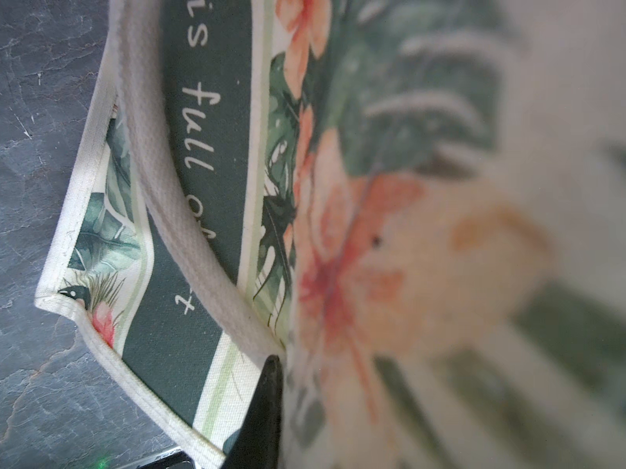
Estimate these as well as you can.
From the lens, the spot at x=89, y=142 is about 194 mm away.
Out of the spot at x=19, y=256 and the spot at x=230, y=266, closest to the camera is the spot at x=230, y=266.
The spot at x=61, y=236 appears at a camera distance of 204 mm.
From the look of it, the spot at x=51, y=75 is 198 mm from the camera.
The camera's distance to the spot at x=29, y=345 comes out to 222 mm.
In the real scene, the spot at x=61, y=236 and the spot at x=230, y=266 are separated by 188 mm, point to point.
The Euclidean distance from the spot at x=29, y=345 to the spot at x=51, y=75 measures 223 mm.
The spot at x=10, y=373 lies at roughly 220 mm from the camera.
